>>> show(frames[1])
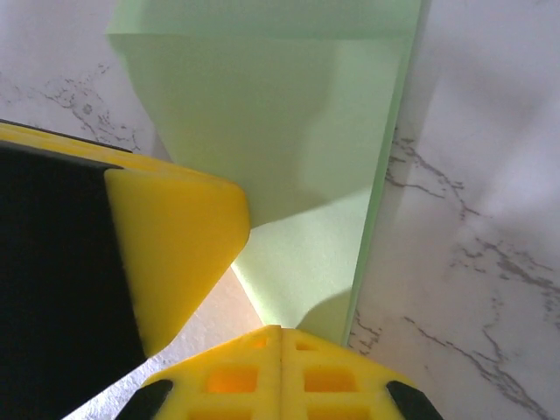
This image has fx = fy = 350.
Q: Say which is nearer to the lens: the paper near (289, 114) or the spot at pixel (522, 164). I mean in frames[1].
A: The spot at pixel (522, 164)
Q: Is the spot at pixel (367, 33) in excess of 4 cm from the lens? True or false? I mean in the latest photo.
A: True
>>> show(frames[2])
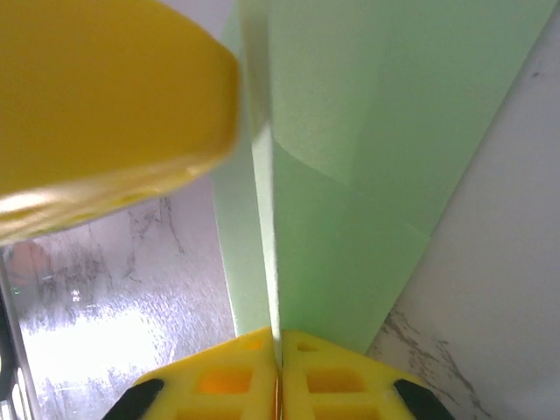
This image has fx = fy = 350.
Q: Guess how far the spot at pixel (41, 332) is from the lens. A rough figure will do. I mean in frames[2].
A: ~26 cm
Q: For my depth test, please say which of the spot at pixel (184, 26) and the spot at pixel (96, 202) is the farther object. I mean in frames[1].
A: The spot at pixel (184, 26)
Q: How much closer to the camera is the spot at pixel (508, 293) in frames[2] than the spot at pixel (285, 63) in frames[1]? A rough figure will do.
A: 2 cm
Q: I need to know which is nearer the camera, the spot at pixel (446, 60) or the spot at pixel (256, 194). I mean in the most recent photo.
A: The spot at pixel (446, 60)
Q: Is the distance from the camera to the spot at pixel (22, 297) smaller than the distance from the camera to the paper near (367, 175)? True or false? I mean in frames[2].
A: False
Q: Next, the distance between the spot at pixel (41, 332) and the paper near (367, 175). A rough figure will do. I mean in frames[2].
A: ~29 cm
